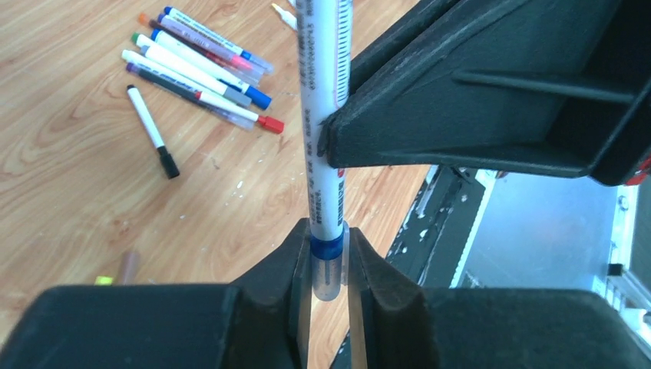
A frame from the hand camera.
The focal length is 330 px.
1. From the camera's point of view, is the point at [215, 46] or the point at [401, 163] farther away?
the point at [215, 46]
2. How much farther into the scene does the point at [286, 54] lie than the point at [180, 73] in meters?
roughly 0.082 metres
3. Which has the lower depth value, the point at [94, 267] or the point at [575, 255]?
the point at [94, 267]
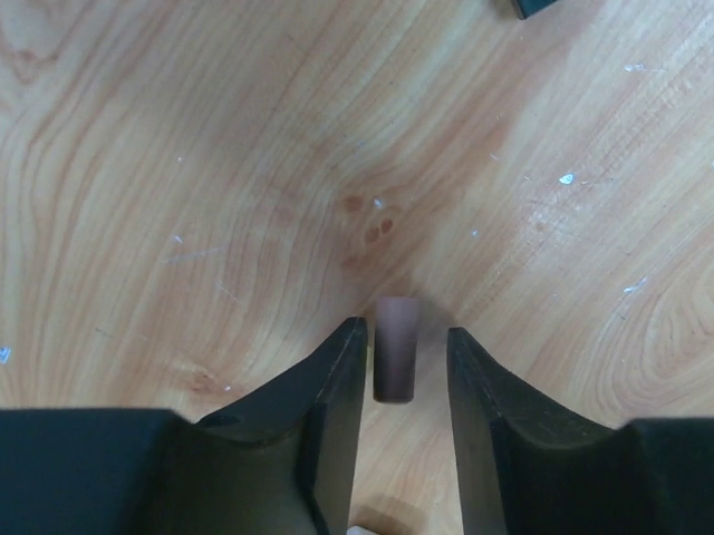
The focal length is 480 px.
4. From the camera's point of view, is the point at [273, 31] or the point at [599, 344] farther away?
the point at [599, 344]
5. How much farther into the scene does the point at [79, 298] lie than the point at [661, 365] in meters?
roughly 0.028 metres
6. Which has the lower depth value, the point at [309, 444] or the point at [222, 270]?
the point at [309, 444]
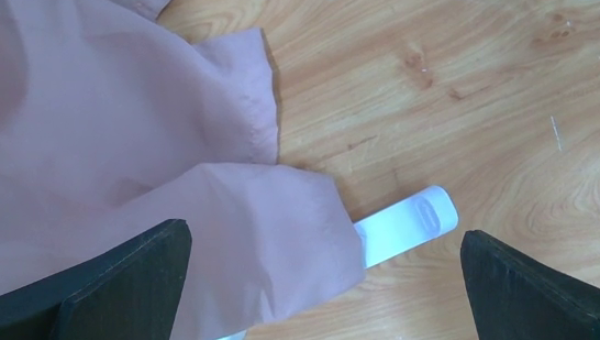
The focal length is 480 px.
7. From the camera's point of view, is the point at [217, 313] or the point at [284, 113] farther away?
the point at [284, 113]
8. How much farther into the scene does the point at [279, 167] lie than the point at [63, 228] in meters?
roughly 0.043 metres
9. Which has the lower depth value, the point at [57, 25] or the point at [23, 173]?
the point at [23, 173]
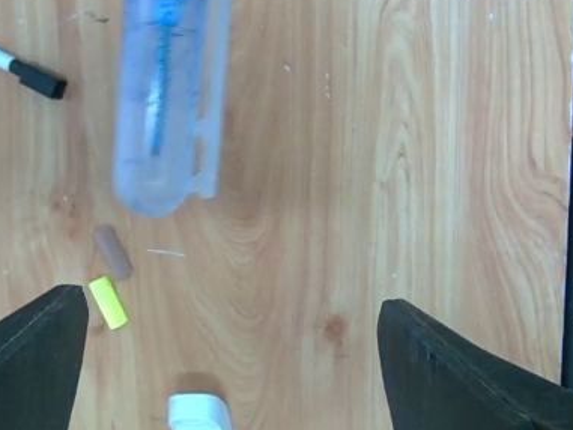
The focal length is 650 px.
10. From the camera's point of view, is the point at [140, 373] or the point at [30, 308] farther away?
the point at [140, 373]
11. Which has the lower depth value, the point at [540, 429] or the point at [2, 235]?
the point at [540, 429]
